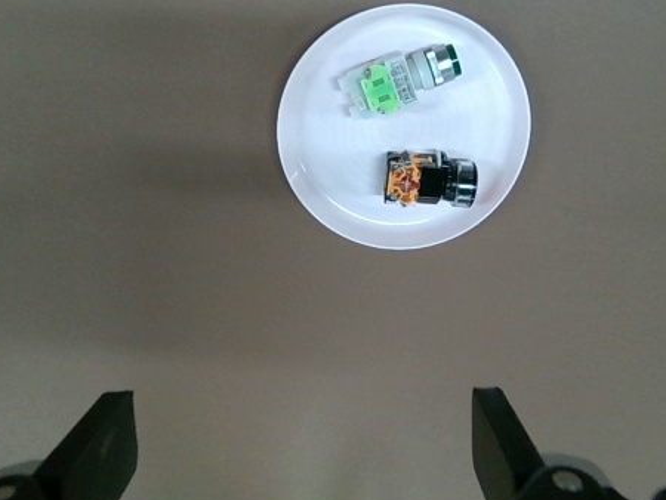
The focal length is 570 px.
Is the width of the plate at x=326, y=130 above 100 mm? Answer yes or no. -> Yes.
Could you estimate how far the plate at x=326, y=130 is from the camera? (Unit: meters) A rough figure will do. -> I'd say 0.43 m.
